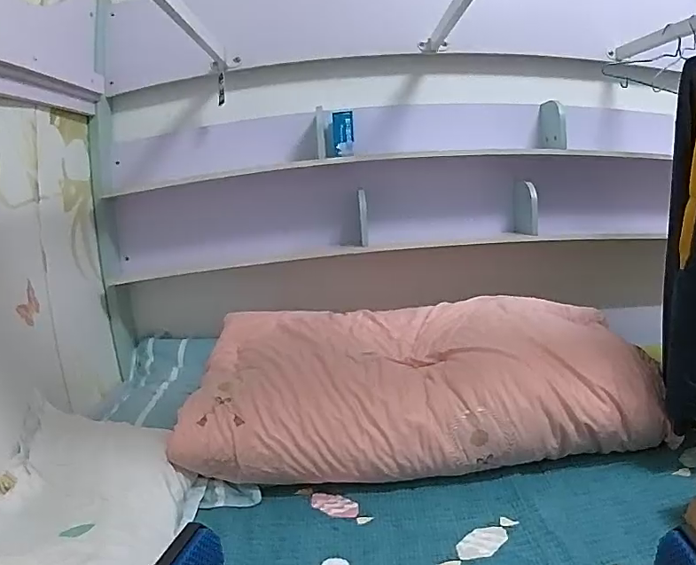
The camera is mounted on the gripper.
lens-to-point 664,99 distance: 1.40 metres
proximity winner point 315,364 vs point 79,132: point 315,364
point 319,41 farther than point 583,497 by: 0.56 metres
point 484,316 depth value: 1.10 metres
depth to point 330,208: 1.41 metres
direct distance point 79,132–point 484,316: 1.11 metres
